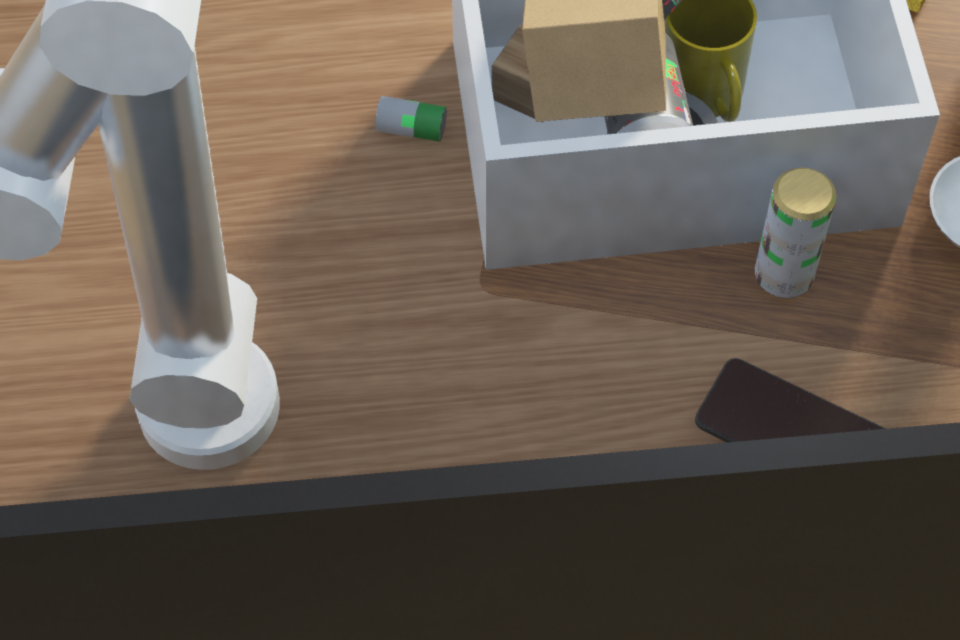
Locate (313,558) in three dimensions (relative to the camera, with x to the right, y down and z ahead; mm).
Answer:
(-101, 144, 1181)

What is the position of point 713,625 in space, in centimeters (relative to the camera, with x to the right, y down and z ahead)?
(16.1, 21.0, 134.3)

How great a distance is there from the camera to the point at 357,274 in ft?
5.72

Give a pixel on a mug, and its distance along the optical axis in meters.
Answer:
[714, 66], 1.758 meters

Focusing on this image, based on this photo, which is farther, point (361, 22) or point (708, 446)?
point (361, 22)

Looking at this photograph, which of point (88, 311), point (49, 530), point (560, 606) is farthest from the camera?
point (88, 311)

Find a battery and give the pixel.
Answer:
(410, 118)

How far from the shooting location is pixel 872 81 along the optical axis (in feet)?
5.79

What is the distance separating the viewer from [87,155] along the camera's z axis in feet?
5.94

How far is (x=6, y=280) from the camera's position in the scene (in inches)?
68.61

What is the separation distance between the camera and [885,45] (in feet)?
5.62

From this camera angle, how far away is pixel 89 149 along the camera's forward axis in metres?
1.81

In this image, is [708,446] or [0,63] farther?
[0,63]

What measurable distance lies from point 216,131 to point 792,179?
54.6 cm

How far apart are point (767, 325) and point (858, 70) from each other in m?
0.27

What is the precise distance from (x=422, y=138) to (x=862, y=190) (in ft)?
1.33

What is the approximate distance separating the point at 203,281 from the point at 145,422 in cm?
23.1

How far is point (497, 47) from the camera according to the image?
187.0 centimetres

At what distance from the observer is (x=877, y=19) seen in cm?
172.8
